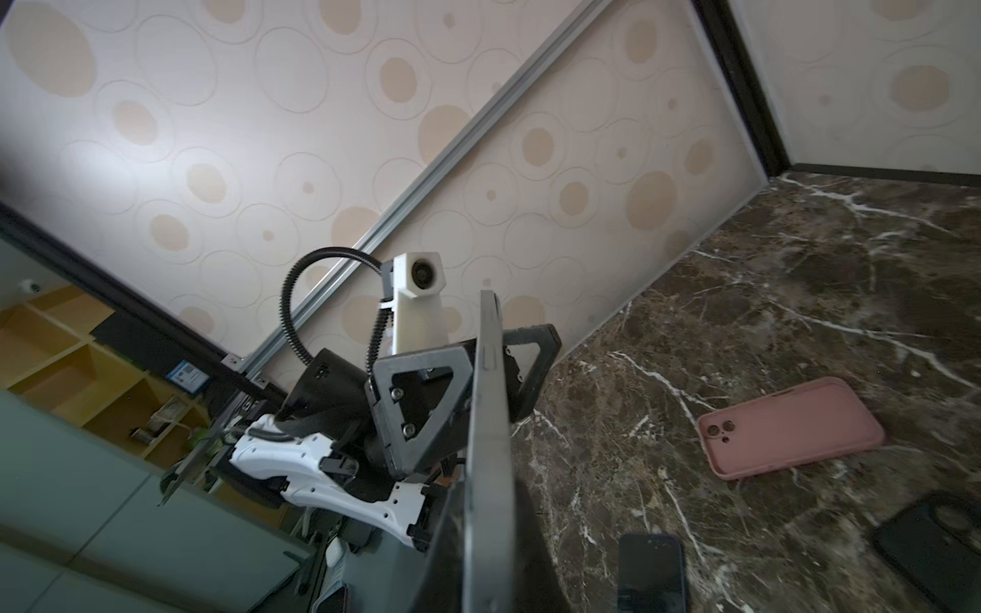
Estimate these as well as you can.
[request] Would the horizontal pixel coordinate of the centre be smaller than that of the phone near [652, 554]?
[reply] yes
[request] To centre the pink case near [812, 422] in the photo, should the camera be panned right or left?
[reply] right
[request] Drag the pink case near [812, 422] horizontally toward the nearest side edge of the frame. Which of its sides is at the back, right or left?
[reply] left
